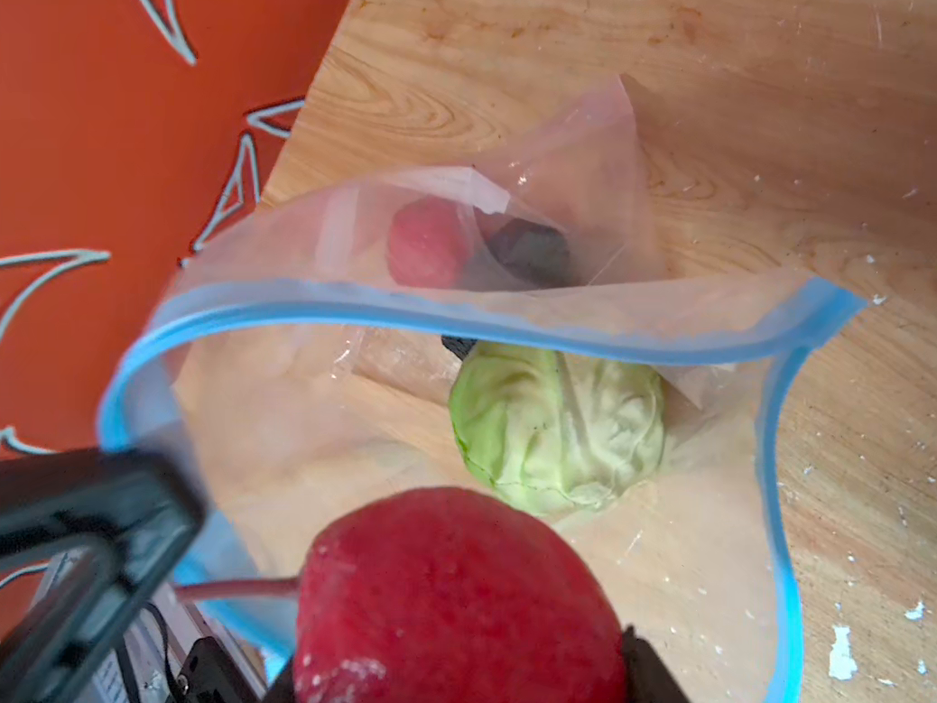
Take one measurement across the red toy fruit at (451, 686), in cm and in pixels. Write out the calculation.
Actual span ≈ 4.4 cm
Endpoints: (294, 686), (625, 686)
Apparent span = 625 - 294 = 331 px
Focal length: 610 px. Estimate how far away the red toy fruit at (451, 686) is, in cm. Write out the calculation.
Distance from the camera = focal length × actual span / apparent span = 610 × 4.4 / 331 = 8.1 cm
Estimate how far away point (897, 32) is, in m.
0.288
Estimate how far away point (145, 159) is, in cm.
49.4
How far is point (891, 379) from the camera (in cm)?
26.3
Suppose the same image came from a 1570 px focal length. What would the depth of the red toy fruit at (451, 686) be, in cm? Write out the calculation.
Distance from the camera = focal length × actual span / apparent span = 1570 × 4.4 / 331 = 20.9 cm
